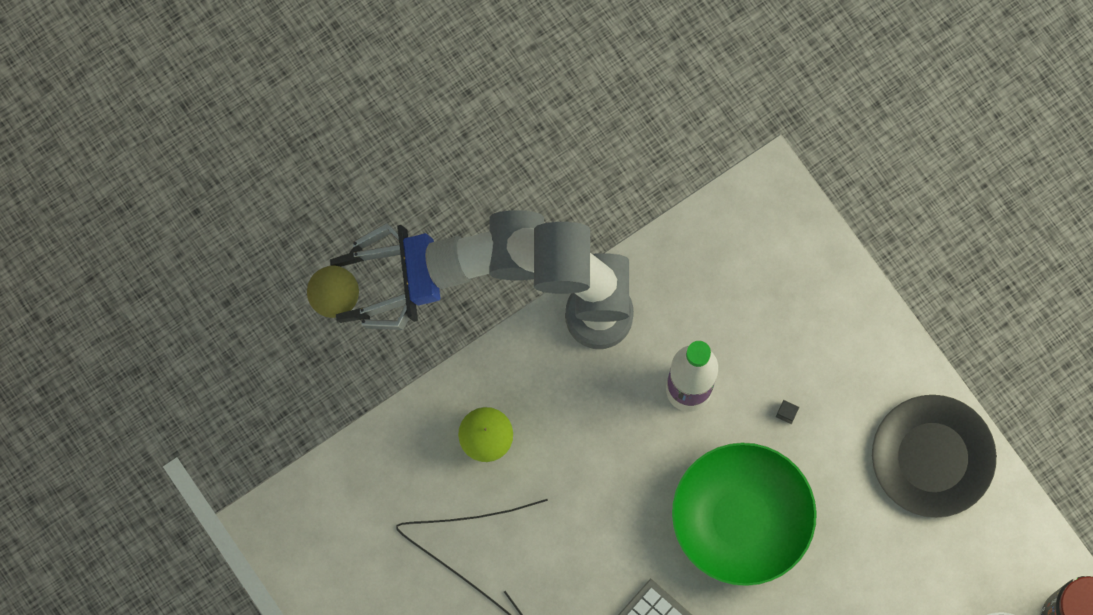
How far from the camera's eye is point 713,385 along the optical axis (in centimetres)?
387.2

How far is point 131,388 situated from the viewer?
483.3 cm

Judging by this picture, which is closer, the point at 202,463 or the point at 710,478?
the point at 710,478

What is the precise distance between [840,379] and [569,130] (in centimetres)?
109.0

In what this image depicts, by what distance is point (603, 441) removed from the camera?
3956mm

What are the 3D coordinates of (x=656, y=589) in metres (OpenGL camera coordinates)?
(0.142, -0.364, -3.899)

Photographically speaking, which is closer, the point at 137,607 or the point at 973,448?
the point at 973,448

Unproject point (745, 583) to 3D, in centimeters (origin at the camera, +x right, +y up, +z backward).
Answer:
(25.5, -35.3, -386.9)

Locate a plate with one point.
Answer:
[934, 456]

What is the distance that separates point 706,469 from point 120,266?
4.385 ft

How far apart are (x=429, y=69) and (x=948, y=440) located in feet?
4.443

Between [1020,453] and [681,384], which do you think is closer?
[681,384]

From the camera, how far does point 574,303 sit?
396.1 cm

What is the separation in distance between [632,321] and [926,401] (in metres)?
0.399

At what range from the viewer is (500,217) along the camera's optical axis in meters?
3.763

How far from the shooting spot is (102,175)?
16.114 ft

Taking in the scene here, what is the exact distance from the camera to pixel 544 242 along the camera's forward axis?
3.656 metres

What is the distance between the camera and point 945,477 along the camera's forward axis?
3.945 meters
